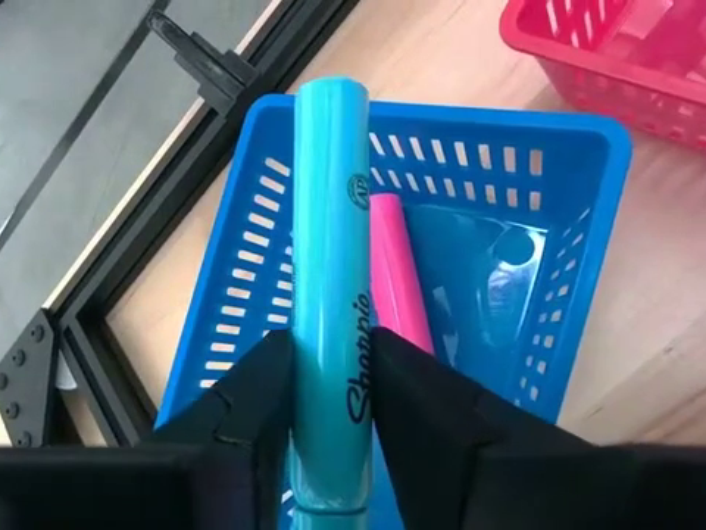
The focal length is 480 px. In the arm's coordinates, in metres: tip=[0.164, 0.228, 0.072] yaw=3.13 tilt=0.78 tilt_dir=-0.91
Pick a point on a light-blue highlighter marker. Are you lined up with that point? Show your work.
Light-blue highlighter marker: pixel (328, 280)
Spot straight below the gripper: (333, 352)
Error right in the picture ≈ 0.009 m
Error up in the picture ≈ 0.013 m
Picture right, in the arm's axes = (cos(yaw), sin(yaw)) = (cos(3.13), sin(3.13)) = (-1.000, 0.012)
Picture up, in the arm's axes = (-sin(yaw), cos(yaw)) = (-0.012, -1.000)
Move = error right · picture right + error up · picture up = 0.009 · (-1.000, 0.012) + 0.013 · (-0.012, -1.000) = (-0.009, -0.013) m
New position = tip + move = (0.164, 0.228) + (-0.009, -0.013) = (0.155, 0.215) m
Length of the move = √((-0.009)² + (-0.013)²) = 0.016 m
Lined up (within 0.02 m)? 0.016 < 0.02, so yes
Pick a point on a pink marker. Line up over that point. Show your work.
Pink marker: pixel (399, 280)
Spot straight below the gripper: (333, 352)
Error right in the picture ≈ -0.002 m
Error up in the picture ≈ 0.028 m
Picture right, in the arm's axes = (cos(yaw), sin(yaw)) = (cos(3.13), sin(3.13)) = (-1.000, 0.012)
Picture up, in the arm's axes = (-sin(yaw), cos(yaw)) = (-0.012, -1.000)
Move = error right · picture right + error up · picture up = -0.002 · (-1.000, 0.012) + 0.028 · (-0.012, -1.000) = (0.002, -0.028) m
New position = tip + move = (0.164, 0.228) + (0.002, -0.028) = (0.166, 0.200) m
Length of the move = √(0.002² + (-0.028)²) = 0.028 m
Lined up already (within 0.02 m)? 0.028 ≥ 0.02, so no
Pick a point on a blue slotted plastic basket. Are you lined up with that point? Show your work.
Blue slotted plastic basket: pixel (256, 252)
Spot straight below the gripper: (333, 352)
Error right in the picture ≈ -0.051 m
Error up in the picture ≈ 0.041 m
Picture right, in the arm's axes = (cos(yaw), sin(yaw)) = (cos(3.13), sin(3.13)) = (-1.000, 0.012)
Picture up, in the arm's axes = (-sin(yaw), cos(yaw)) = (-0.012, -1.000)
Move = error right · picture right + error up · picture up = -0.051 · (-1.000, 0.012) + 0.041 · (-0.012, -1.000) = (0.051, -0.042) m
New position = tip + move = (0.164, 0.228) + (0.051, -0.042) = (0.215, 0.186) m
Length of the move = √(0.051² + (-0.042)²) = 0.066 m
Lined up (within 0.02 m)? 0.066 ≥ 0.02, so no
